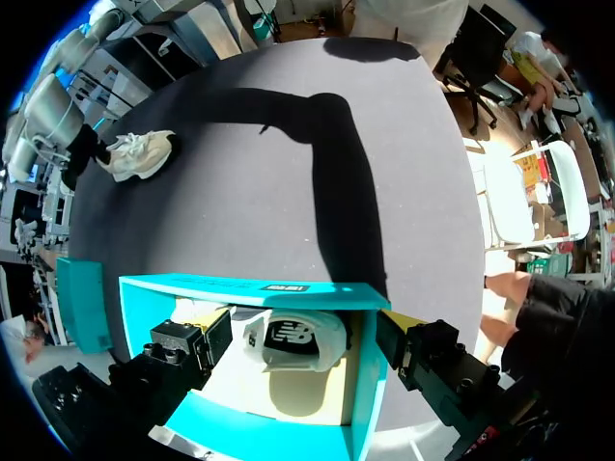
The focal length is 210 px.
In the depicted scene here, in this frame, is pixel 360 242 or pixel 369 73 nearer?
pixel 360 242

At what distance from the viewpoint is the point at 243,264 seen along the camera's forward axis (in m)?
0.328

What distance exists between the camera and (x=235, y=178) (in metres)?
0.354

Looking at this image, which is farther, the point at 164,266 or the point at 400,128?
the point at 164,266

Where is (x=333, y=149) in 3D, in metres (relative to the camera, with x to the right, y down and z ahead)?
(0.045, -0.140, 0.334)

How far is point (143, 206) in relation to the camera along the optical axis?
39.0cm

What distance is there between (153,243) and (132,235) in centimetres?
10.7

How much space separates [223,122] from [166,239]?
0.286 metres

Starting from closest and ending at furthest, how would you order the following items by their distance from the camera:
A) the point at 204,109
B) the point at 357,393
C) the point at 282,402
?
the point at 357,393 < the point at 282,402 < the point at 204,109

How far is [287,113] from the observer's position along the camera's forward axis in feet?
1.178

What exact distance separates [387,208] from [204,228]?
1.070ft

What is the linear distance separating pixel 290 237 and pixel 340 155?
16.3 cm

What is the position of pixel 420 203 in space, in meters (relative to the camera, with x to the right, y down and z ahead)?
(0.187, -0.045, 0.300)

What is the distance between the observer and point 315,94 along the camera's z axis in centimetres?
35.8

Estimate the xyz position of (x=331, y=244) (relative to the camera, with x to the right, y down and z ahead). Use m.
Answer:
(0.037, 0.021, 0.313)

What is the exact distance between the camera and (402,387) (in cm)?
25.5

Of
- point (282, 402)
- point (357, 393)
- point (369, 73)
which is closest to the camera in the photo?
point (357, 393)

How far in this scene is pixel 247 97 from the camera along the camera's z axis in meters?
0.383

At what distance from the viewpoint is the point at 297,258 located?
0.317 meters

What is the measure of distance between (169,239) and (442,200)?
1.753 ft

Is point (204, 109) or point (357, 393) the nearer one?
point (357, 393)

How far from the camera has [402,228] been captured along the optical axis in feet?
0.984

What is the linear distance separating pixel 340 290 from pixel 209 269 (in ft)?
0.794
